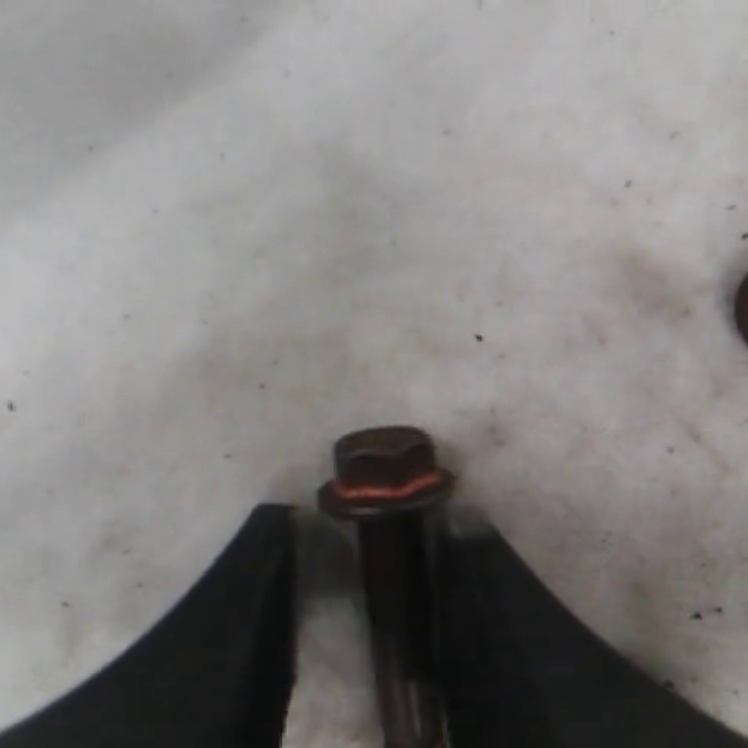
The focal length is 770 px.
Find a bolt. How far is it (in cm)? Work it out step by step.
Pixel: (390, 482)
Edges: (378, 704), (388, 427)
Size in the image = sqrt((388 - 378)^2 + (704 - 427)^2) = 277 px
Actual size: about 4.0 cm
Depth = focal length * actual size / size in the image = 770 * 4.0 / 277 = 11.1 cm
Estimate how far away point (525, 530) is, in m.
0.125
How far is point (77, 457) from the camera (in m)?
0.116
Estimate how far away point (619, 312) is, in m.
0.125
